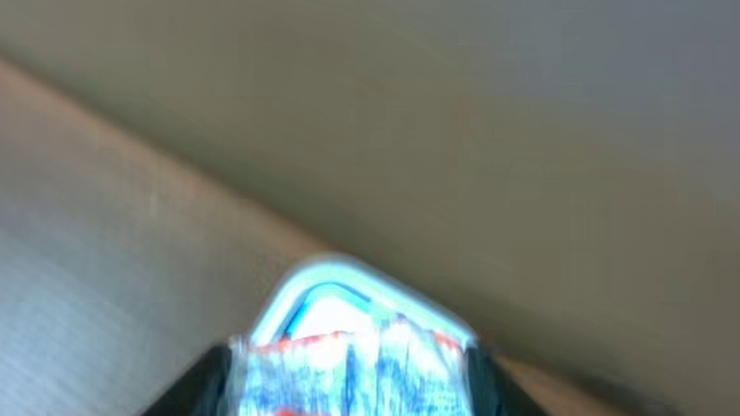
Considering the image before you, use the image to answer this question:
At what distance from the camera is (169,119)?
0.353 metres

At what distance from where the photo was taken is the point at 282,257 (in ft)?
1.030

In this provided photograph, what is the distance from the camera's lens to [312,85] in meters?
0.262

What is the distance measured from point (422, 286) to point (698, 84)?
19.0cm

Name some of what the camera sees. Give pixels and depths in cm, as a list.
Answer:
- red-and-white packet [356,375]: 7.9 cm

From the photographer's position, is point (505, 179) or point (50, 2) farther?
point (50, 2)

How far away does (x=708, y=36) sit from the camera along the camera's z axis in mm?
161

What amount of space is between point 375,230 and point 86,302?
0.166 metres

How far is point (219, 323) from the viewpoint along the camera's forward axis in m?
0.283

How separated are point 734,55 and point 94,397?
0.972ft

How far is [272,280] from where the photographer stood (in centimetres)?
30.4

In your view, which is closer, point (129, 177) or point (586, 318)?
point (586, 318)

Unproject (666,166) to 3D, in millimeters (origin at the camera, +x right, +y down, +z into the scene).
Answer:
(112, -16, 199)

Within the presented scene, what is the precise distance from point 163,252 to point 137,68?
0.124m

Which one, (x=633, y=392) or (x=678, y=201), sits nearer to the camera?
(x=678, y=201)

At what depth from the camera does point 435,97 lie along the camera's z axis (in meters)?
0.229

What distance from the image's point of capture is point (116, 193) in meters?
0.323

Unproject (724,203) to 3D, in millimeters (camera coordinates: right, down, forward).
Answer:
(132, -2, 197)
